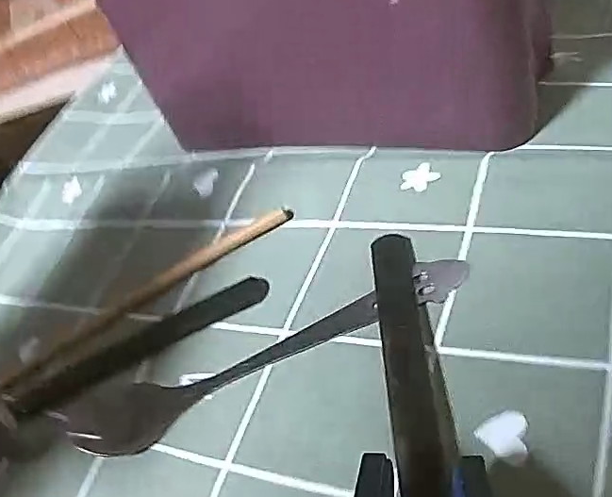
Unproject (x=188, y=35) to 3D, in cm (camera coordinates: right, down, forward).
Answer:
(-5.1, -8.8, 22.5)

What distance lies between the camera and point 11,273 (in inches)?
10.84

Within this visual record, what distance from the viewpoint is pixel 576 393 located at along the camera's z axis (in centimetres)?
13.1

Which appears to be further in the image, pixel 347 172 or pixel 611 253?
pixel 347 172

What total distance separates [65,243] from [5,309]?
4.4 cm

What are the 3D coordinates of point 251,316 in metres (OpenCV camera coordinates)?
(-0.018, 0.022, 0.191)

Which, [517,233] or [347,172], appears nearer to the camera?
[517,233]

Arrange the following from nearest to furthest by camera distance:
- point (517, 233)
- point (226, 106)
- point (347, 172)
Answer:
point (517, 233)
point (347, 172)
point (226, 106)

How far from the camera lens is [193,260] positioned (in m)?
0.22

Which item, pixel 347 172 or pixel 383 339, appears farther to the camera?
pixel 347 172

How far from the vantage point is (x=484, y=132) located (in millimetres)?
203

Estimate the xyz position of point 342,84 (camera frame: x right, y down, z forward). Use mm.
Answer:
(12, -62, 214)

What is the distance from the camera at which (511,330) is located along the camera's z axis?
151 millimetres

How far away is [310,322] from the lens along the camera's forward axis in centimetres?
18.0

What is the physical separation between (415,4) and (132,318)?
0.15m

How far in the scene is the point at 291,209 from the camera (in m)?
0.22

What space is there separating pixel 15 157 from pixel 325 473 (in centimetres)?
35.7

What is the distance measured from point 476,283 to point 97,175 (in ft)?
0.74

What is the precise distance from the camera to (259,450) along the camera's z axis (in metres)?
0.15

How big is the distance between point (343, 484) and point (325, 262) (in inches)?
3.14

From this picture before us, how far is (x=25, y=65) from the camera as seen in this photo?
0.53 meters

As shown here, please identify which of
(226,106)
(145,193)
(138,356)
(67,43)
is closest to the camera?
(138,356)

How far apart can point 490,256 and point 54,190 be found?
0.829 ft
